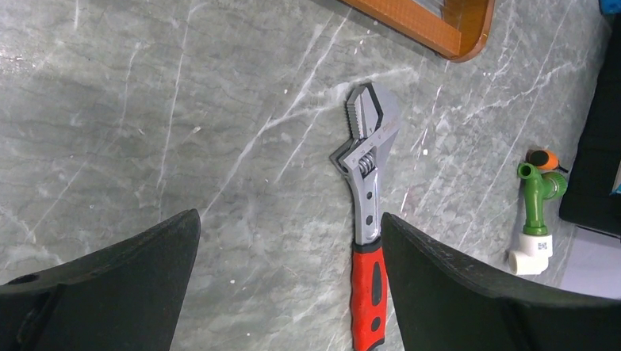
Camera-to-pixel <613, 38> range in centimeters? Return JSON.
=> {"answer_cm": 60.1}
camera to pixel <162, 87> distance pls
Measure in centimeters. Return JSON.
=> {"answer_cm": 17.2}
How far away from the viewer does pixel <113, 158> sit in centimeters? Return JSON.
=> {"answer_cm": 16.4}
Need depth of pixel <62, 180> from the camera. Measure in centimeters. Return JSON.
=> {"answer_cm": 15.2}
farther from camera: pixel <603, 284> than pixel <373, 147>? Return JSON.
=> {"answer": true}
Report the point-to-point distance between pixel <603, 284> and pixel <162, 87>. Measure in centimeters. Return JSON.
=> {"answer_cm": 85.6}
